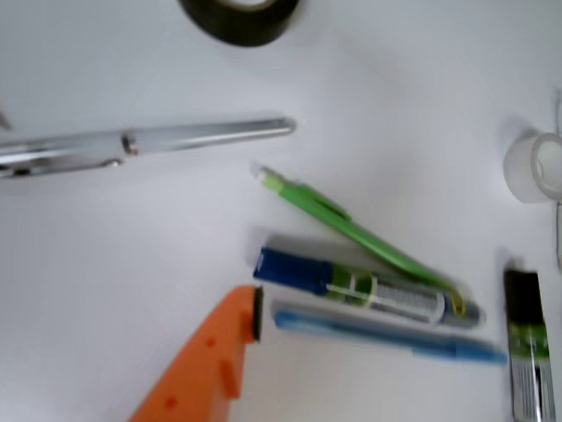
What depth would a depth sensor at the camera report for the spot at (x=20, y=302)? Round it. I'd say 13cm.
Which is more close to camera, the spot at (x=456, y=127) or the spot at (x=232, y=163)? The spot at (x=232, y=163) sits closer.
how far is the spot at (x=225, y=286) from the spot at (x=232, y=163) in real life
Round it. I get 6cm.
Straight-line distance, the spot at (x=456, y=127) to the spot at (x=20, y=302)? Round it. Roughly 25cm.
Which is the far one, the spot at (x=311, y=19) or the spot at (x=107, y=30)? The spot at (x=311, y=19), it's more distant.
